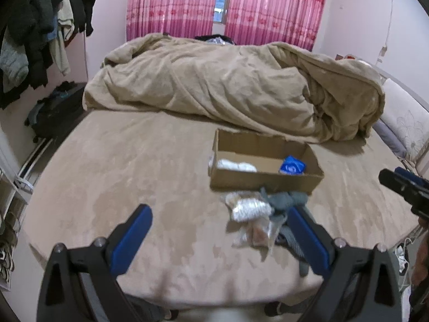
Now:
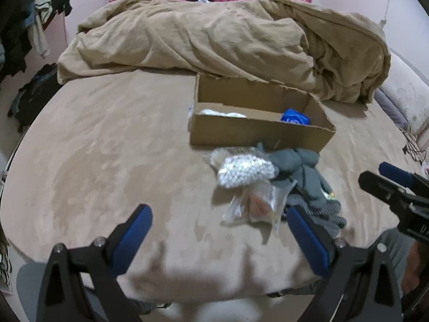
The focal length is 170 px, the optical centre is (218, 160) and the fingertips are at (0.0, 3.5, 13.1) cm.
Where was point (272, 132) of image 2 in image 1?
[272, 180]
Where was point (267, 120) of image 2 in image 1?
[269, 173]
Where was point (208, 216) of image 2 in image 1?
[223, 240]
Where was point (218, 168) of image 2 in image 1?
[232, 207]
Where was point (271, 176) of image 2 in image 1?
[268, 214]
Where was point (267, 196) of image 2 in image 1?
[265, 227]
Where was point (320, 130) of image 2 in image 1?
[311, 177]
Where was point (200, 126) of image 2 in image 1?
[218, 175]
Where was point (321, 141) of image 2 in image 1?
[312, 184]
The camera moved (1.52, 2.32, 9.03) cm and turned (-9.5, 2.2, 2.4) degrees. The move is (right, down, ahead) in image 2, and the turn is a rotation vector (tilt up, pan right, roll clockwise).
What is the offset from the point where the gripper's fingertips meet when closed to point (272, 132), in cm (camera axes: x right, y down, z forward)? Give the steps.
Same point in image 1: (272, 180)
Lens distortion: too large to triangulate
Depth by eye ~ 24.8 cm
Right of the camera ~ 8.2 cm
Down from the camera ~ -4.3 cm
From the fingertips = (right, down, depth) - fingertips = (8.2, -4.3, 24.8) - (0.0, 3.5, 13.1) = (8.2, -7.8, 11.7) cm
Between the fingers? no
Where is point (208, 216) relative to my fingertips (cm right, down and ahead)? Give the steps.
Same point in image 1: (223, 240)
Lens distortion: too large to triangulate
Depth by eye ~ 20.8 cm
Right of the camera ~ -1.3 cm
Down from the camera ~ 7.2 cm
From the fingertips = (right, down, depth) - fingertips = (-1.3, 7.2, 20.8) - (0.0, 3.5, 13.1) = (-1.3, 3.7, 7.7) cm
Between the fingers? no
